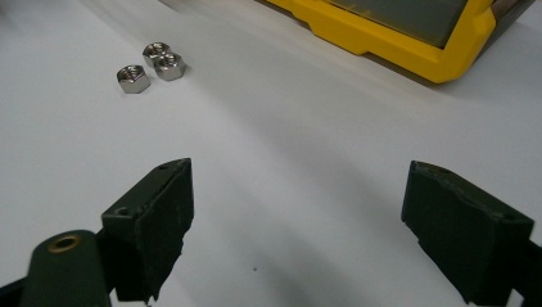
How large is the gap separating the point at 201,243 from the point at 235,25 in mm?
215

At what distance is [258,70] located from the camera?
0.756 feet

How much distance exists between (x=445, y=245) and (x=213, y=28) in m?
0.267

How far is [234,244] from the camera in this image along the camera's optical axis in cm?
14.6

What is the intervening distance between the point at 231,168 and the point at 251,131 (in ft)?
0.104

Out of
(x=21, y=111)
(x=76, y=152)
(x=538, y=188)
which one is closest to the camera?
(x=538, y=188)

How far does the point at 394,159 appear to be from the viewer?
6.73 inches

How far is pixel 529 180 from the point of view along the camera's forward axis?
6.24 inches

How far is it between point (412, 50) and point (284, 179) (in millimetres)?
134

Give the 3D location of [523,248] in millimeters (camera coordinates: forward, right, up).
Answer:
(63, 57, -21)

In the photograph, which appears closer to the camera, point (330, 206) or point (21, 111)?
point (330, 206)

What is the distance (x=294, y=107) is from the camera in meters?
0.203

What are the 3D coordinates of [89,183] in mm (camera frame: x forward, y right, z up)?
(175, -114, -19)

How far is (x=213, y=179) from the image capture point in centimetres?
17.1

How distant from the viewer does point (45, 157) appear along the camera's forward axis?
0.623ft

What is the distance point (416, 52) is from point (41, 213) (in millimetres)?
266

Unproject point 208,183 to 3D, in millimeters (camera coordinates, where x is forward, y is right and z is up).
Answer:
(169, -38, -18)

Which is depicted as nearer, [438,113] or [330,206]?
[330,206]

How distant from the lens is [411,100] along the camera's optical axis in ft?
0.655

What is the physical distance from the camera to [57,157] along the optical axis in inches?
7.45

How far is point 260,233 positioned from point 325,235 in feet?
0.113

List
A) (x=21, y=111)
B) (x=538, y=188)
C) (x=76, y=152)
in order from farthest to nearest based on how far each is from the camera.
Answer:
(x=21, y=111) → (x=76, y=152) → (x=538, y=188)

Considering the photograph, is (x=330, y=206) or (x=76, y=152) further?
(x=76, y=152)
